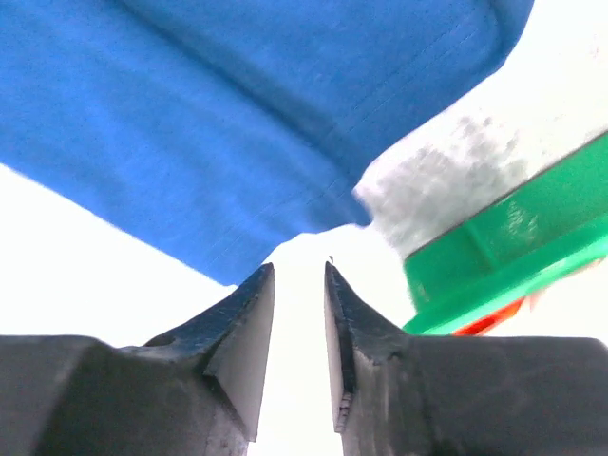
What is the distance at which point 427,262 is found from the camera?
215 mm

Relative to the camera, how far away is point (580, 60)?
0.163m

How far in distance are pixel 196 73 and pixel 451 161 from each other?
0.128m

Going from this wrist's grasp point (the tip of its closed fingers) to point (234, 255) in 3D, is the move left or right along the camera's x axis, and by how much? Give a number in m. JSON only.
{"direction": "left", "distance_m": 0.039}

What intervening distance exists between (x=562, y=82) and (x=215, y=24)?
0.154m

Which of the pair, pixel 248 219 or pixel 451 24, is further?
pixel 248 219

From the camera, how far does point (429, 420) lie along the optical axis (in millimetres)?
30

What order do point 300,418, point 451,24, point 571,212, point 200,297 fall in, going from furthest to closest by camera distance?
point 300,418 > point 200,297 > point 571,212 > point 451,24

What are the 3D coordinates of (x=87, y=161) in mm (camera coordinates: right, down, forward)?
(-104, -30, 171)

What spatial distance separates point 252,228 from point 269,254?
2.0 centimetres

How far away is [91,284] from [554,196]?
261 millimetres

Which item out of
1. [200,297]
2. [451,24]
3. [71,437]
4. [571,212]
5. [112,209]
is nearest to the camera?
[71,437]

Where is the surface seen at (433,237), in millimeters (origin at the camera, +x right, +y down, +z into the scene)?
(73, 7, 224)

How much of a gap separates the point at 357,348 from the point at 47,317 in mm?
254

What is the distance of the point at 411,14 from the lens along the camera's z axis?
13.9 cm

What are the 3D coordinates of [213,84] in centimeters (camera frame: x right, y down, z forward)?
(-4.0, -5.8, 15.1)

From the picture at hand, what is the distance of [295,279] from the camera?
0.781ft

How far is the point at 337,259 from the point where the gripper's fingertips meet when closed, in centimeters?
8.3

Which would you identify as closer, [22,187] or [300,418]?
[22,187]

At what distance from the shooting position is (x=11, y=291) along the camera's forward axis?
0.223 meters

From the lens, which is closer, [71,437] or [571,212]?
[71,437]

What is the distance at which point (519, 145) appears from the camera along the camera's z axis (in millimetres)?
188

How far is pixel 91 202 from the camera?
0.606 ft

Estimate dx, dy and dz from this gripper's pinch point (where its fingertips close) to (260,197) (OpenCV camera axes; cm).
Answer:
(-2.1, -3.3, 4.3)

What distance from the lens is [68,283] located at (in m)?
0.223

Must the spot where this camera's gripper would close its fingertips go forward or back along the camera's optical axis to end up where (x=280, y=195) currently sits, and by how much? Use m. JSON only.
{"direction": "forward", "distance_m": 0.043}

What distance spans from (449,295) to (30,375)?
176 millimetres
